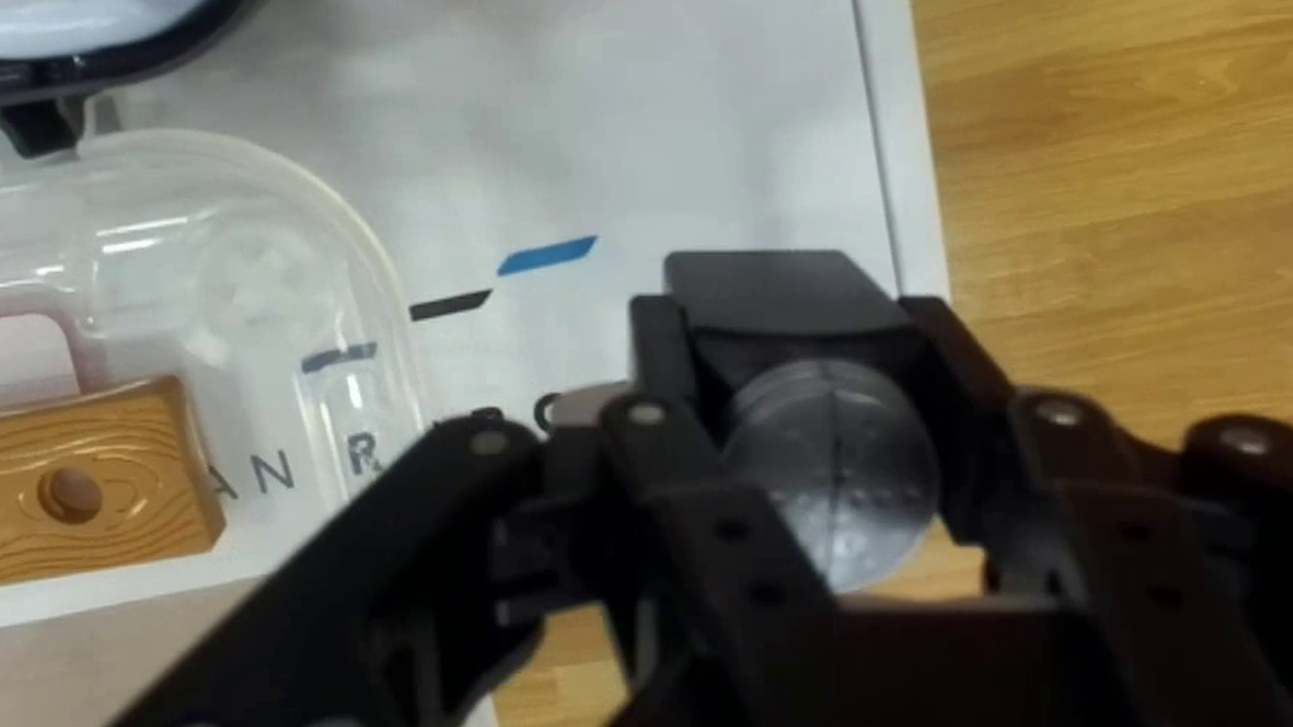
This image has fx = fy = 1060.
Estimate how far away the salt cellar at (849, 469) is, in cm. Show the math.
Actual size: about 3.0 cm
Endpoints: (764, 373), (915, 544)
Size in pixels = sqrt((915 - 764)^2 + (544 - 373)^2) = 228 px
Depth = focal length * actual size / size in pixels = 1060 * 3.0 / 228 = 13.9 cm
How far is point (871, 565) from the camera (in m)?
0.139
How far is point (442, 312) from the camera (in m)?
0.226
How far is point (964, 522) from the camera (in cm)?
14.3
